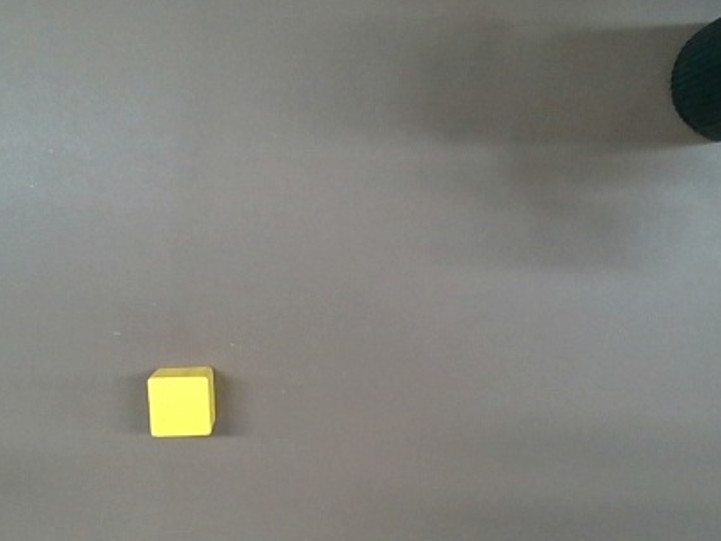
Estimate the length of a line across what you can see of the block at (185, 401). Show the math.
Actual size ≈ 5.3 cm
Opposite edges: (148, 401), (214, 401)
Size in the image = 214 - 148 = 66 px
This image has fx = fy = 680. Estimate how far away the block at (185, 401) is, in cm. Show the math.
Depth = focal length * actual size / size in the image = 680 * 5.3 / 66 = 54.6 cm
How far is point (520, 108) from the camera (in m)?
0.565
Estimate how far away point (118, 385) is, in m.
0.607
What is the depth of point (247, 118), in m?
0.573
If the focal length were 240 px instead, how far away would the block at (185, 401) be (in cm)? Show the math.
Depth = focal length * actual size / size in the image = 240 * 5.3 / 66 = 19.3 cm
